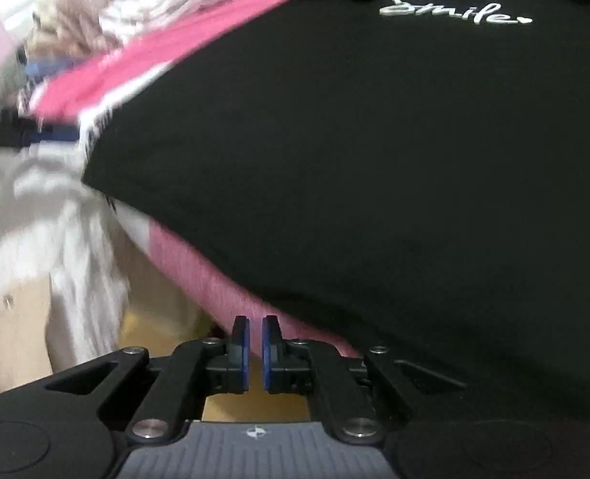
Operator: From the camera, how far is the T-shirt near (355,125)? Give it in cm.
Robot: Close to 19.7 cm.
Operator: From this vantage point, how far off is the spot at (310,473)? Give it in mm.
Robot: The depth is 45 mm.
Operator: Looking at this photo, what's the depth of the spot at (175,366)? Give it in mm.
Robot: 82 mm.
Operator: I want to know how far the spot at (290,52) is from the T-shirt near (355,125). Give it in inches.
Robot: Somewhere around 5.2 in.
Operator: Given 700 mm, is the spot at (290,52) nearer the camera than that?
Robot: yes
